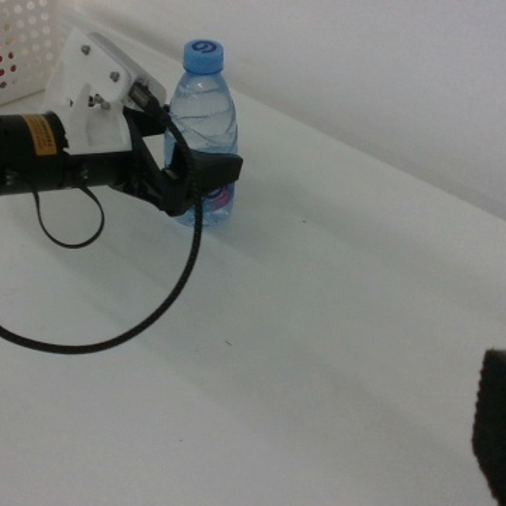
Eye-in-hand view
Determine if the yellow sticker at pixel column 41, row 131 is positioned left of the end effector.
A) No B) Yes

B

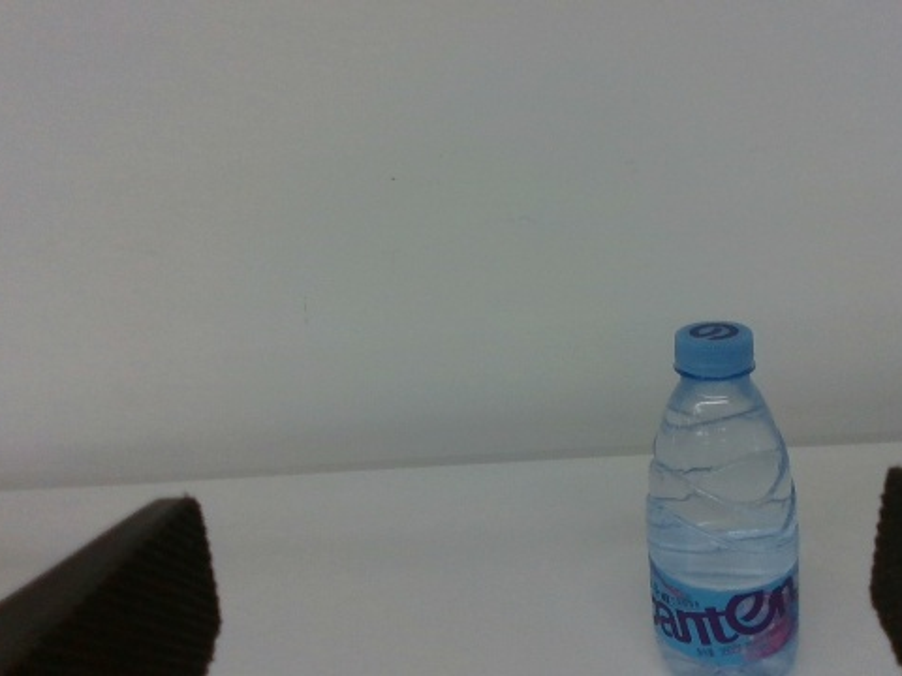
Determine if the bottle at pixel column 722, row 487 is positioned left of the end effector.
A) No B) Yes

A

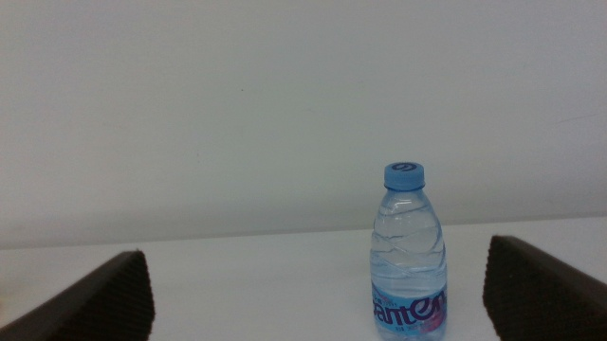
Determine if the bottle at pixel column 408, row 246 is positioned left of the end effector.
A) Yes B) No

B

